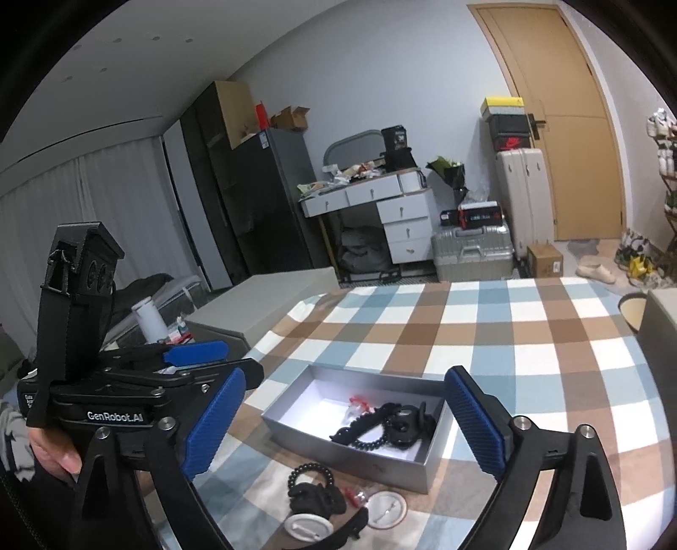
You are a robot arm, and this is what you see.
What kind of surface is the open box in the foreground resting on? It is resting on a surface covered with a checkered cloth.
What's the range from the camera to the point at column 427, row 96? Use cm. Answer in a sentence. The distance from the camera to the point at column 427, row 96 comes out to 151.4 cm.
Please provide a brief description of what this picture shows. A gripper with blue pads is positioned near an open grey box holding dark accessories, with furniture, suitcases and a door in the room behind it.
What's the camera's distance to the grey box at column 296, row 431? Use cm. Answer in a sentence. The z-distance from the camera to the grey box at column 296, row 431 is 22.3 cm.
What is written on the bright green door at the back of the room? The door is light brown, not green, and no writing is visible on it.
